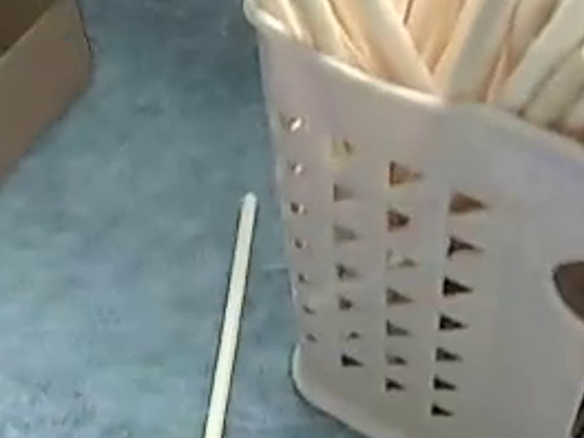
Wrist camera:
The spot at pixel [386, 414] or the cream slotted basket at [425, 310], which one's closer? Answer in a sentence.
Between the spot at pixel [386, 414] and the cream slotted basket at [425, 310], the nearer to the camera turns out to be the cream slotted basket at [425, 310].

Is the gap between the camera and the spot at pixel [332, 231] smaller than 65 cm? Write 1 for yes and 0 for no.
1

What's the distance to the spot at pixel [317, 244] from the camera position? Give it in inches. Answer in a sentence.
The spot at pixel [317, 244] lies at roughly 10.6 in from the camera.

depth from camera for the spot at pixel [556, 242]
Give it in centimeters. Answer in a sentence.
The distance from the camera to the spot at pixel [556, 242] is 21.1 cm.

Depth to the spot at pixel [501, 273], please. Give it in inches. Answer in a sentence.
Along the camera's viewing axis, the spot at pixel [501, 273] is 9.1 in out.

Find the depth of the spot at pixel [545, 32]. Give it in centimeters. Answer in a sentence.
The spot at pixel [545, 32] is at a depth of 17.7 cm.

